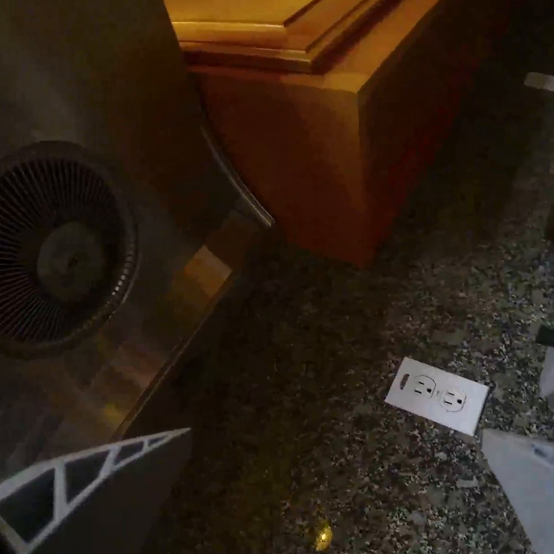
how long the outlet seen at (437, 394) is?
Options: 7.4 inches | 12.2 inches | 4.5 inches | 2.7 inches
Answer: 4.5 inches
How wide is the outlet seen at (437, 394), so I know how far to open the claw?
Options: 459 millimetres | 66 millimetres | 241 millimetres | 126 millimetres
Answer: 66 millimetres
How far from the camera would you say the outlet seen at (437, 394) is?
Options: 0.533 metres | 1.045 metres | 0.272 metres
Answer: 0.533 metres
